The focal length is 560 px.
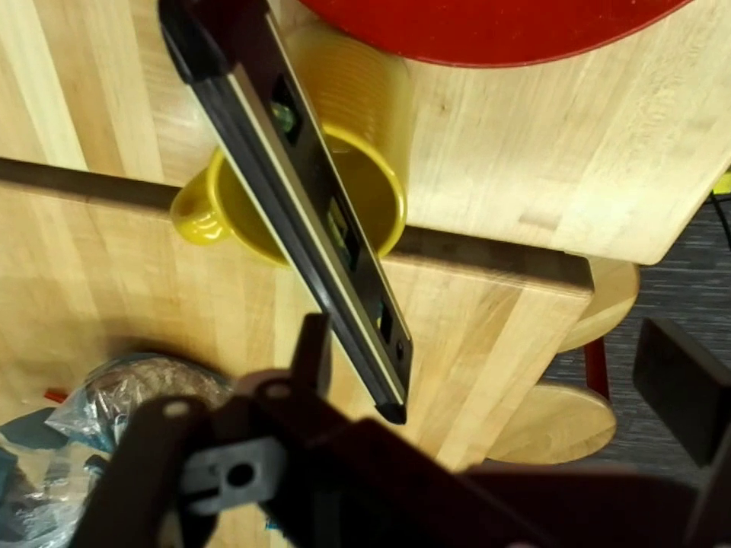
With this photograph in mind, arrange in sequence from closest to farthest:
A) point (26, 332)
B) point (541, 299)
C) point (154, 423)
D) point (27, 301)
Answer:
point (154, 423) → point (541, 299) → point (27, 301) → point (26, 332)

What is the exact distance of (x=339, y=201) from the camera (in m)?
0.219

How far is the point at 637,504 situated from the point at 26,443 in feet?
2.041

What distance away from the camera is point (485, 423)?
57.8cm

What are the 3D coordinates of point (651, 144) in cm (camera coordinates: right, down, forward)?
(16.3, -7.4, 31.3)

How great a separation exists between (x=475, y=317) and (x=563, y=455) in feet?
3.496

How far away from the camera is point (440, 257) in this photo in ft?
1.371

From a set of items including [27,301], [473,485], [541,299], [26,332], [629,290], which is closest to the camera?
[473,485]

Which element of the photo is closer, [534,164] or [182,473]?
[182,473]

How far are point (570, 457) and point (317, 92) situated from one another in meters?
1.349

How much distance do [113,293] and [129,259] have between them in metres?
0.058

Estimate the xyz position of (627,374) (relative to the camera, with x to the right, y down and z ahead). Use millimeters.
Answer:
(975, 373, 2051)

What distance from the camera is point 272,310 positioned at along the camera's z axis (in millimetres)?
481

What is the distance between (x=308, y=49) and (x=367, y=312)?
0.406ft

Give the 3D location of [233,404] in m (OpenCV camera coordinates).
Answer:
(-0.027, 0.027, 0.117)

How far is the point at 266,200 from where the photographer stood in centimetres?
18.6

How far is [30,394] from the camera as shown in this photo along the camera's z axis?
2.214 ft

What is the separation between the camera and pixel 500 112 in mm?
313

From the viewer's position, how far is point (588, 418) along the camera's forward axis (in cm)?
120.2

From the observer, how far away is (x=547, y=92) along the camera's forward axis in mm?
300

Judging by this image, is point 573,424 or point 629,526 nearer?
point 629,526

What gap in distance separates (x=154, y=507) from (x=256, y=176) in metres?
0.116

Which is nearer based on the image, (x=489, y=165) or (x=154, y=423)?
(x=154, y=423)
